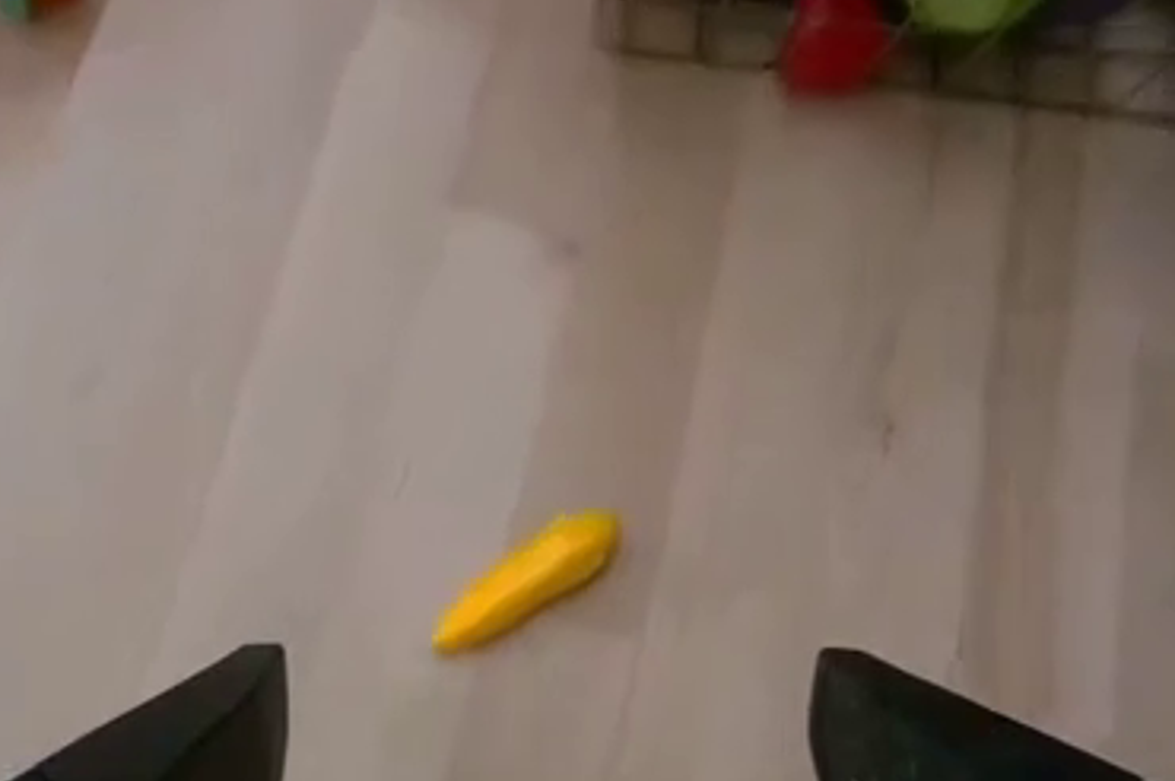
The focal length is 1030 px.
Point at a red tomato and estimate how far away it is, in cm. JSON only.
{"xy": [836, 42], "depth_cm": 34.8}
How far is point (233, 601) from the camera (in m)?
0.32
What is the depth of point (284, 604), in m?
0.32
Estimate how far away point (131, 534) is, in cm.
32.1
